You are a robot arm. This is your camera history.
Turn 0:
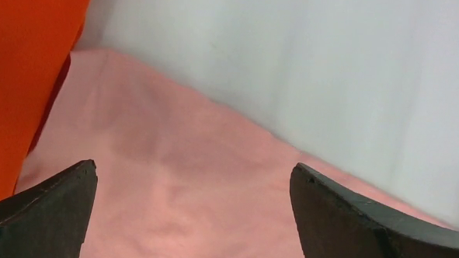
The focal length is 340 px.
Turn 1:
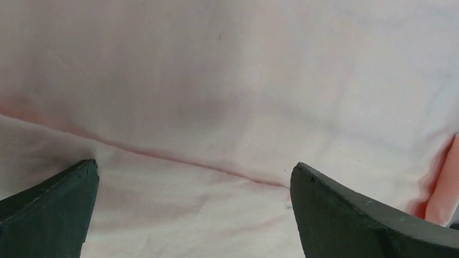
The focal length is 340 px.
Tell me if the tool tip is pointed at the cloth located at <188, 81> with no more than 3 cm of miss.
yes
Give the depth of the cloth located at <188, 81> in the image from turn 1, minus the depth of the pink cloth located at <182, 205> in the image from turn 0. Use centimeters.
-5.6 cm
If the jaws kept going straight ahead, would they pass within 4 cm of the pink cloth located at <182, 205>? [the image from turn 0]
no
